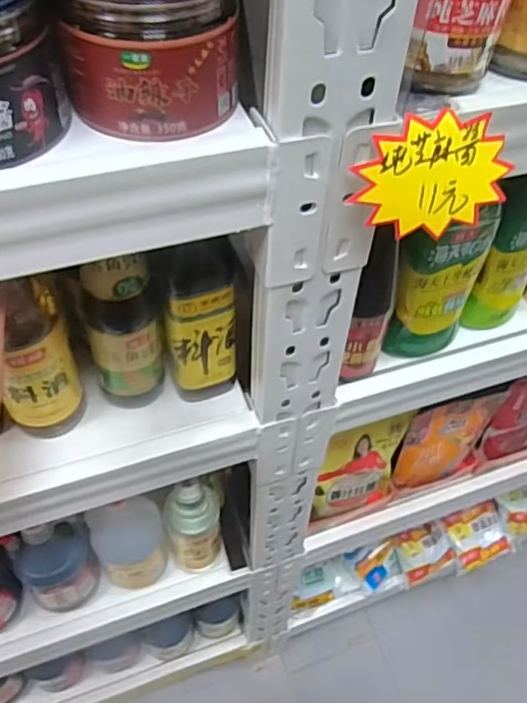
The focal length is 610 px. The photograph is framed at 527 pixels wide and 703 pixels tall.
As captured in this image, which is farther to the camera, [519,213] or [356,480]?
[356,480]

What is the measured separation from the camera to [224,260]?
47.1cm

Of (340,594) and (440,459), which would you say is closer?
(440,459)

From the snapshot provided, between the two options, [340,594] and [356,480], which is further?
[340,594]

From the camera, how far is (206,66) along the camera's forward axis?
31.9cm

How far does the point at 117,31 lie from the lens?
0.312 metres

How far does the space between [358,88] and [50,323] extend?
0.946ft

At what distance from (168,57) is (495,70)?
23.9 cm

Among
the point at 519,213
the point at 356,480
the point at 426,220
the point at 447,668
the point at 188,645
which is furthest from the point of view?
the point at 447,668

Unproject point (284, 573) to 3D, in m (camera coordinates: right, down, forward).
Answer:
(0.032, 0.330, 0.935)

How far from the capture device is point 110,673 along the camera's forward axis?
1.127 metres

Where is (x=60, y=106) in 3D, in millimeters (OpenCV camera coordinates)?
(-111, -134, 331)

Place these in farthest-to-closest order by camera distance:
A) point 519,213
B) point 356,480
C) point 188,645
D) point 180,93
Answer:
point 188,645 > point 356,480 > point 519,213 > point 180,93

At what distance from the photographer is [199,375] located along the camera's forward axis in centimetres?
55.7

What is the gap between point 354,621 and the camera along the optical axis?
1406mm

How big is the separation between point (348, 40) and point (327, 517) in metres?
0.696

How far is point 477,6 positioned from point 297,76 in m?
0.120

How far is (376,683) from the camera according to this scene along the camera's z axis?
136.6 cm

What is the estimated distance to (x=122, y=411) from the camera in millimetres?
600

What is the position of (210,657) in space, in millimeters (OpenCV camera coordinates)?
(-100, 575, 1194)

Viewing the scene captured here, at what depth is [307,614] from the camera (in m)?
1.233

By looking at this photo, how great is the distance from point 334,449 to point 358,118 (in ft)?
1.643

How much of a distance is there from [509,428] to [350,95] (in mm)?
709
